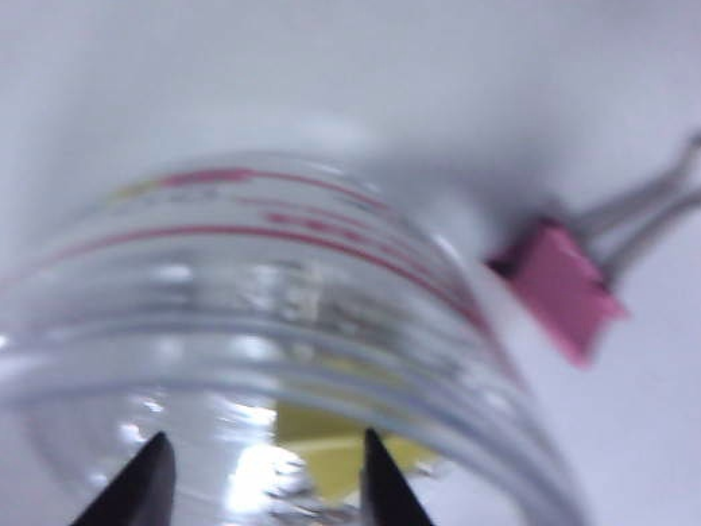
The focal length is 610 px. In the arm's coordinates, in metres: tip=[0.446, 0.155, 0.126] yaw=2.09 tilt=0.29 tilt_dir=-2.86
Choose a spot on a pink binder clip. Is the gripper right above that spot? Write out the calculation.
Pink binder clip: pixel (552, 266)
Spot straight below the gripper: (277, 351)
Error right in the picture ~ 0.052 m
Error up in the picture ~ 0.019 m
Picture right, in the arm's axes = (cos(yaw), sin(yaw)) = (cos(2.09), sin(2.09)) = (-0.496, 0.868)
Picture up, in the arm's axes = (-sin(yaw), cos(yaw)) = (-0.868, -0.496)
Move = error right * picture right + error up * picture up = 0.052 * (-0.496, 0.868) + 0.019 * (-0.868, -0.496) = (-0.042, 0.036) m
Target = tip + move = (0.446, 0.155) + (-0.042, 0.036) = (0.404, 0.191) m
Length of the move = sqrt((-0.042)**2 + 0.036**2) = 0.055 m
Lined up (within 0.02 m)? 0.055 >= 0.02, so no
